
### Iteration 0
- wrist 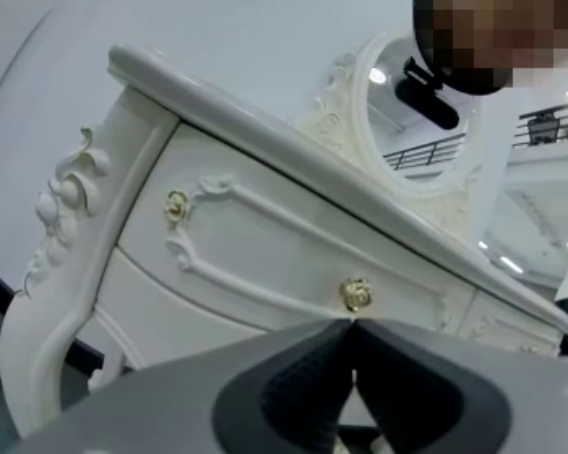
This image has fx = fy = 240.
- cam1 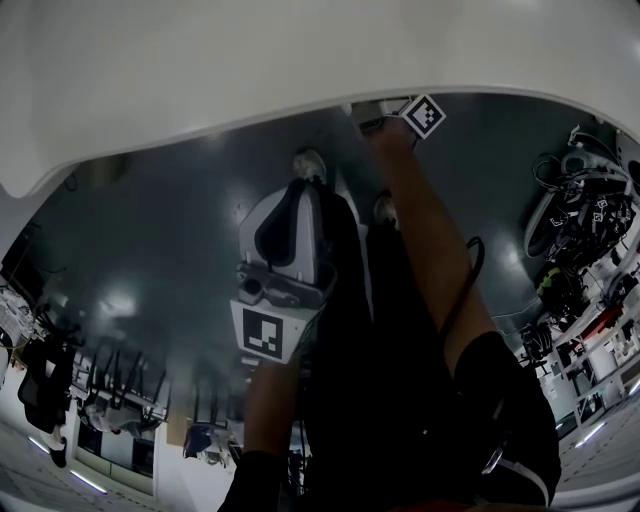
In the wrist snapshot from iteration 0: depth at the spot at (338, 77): 57.6cm

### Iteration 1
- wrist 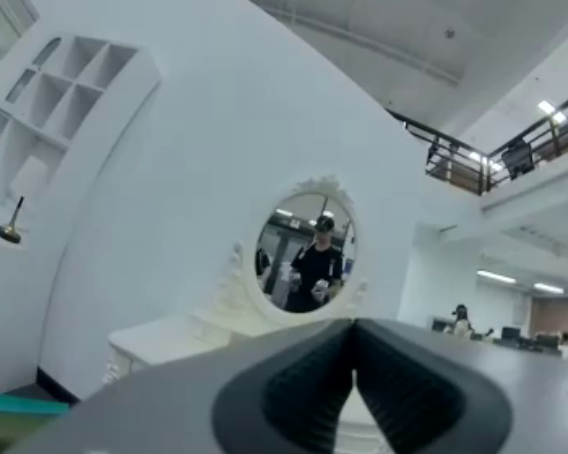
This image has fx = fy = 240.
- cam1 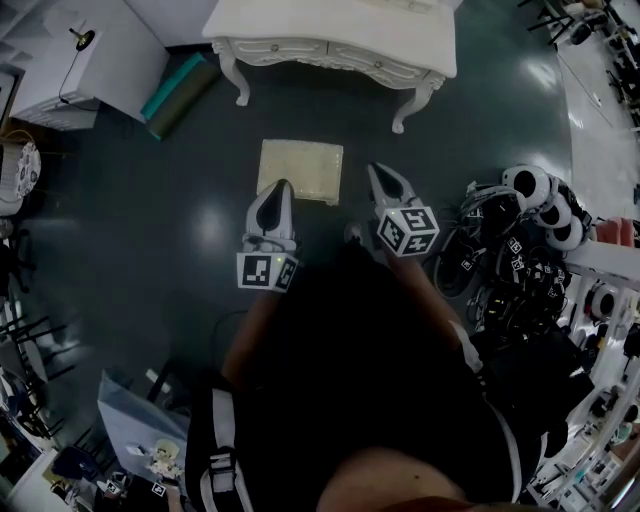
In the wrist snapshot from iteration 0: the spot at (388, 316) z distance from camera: 24.0cm
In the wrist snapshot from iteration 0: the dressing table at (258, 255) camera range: 19.4cm
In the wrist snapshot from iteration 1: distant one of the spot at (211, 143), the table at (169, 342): the spot at (211, 143)
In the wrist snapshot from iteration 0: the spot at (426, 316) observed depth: 25.5cm
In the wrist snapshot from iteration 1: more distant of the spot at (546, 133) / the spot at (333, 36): the spot at (333, 36)
